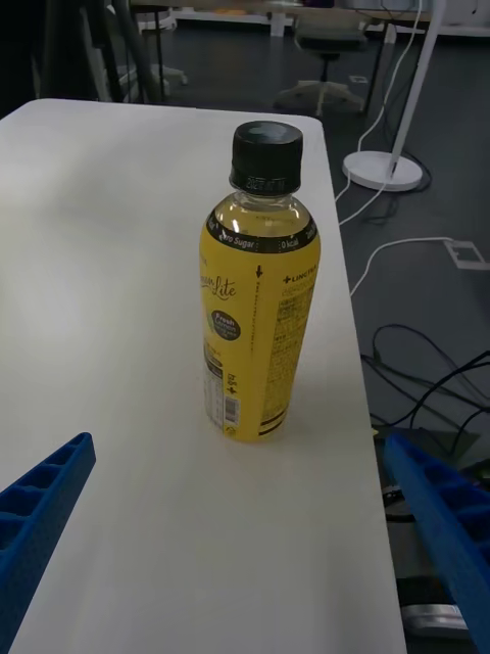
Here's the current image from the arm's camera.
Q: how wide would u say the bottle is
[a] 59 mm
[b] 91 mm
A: a
